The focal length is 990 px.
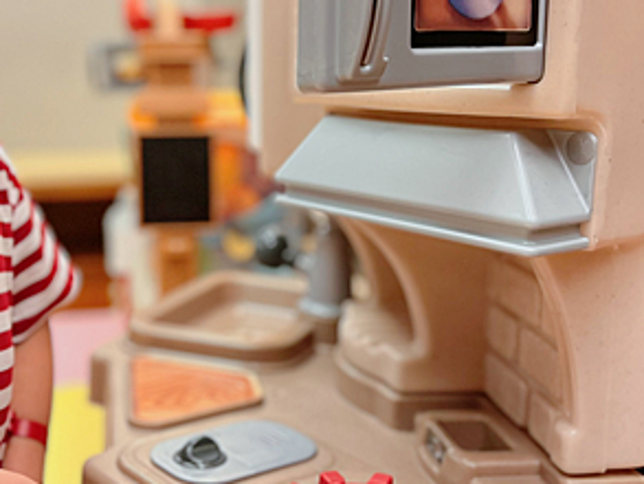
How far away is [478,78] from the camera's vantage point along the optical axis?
1.86 feet

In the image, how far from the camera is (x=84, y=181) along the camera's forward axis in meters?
2.65

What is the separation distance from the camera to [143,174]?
4.33 ft

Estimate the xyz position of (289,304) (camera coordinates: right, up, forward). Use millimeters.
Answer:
(-41, -75, 1195)

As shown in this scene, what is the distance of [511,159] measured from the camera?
0.61 m

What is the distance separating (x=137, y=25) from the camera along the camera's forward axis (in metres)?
1.41

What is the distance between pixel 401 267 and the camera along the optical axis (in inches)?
33.4

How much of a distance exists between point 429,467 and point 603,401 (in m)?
0.14

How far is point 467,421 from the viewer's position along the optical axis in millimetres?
816

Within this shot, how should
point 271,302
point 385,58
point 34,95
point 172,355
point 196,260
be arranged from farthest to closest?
1. point 34,95
2. point 196,260
3. point 271,302
4. point 172,355
5. point 385,58

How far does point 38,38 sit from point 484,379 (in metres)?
2.35

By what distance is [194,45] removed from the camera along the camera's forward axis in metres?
1.34

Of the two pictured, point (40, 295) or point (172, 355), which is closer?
point (40, 295)

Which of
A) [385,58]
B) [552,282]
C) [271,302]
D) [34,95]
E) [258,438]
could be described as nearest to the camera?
[385,58]

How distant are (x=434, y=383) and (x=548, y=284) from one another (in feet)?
0.75

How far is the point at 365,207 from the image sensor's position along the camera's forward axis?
67 centimetres

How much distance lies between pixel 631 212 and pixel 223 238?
4.04 ft

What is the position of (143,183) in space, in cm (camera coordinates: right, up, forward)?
(-24, 8, 132)

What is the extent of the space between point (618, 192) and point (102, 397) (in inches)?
23.6

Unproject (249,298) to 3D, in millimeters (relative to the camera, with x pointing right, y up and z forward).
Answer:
(-91, -69, 1227)

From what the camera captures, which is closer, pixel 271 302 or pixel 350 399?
pixel 350 399

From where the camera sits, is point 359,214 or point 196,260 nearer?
point 359,214

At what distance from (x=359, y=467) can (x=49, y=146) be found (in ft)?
7.98
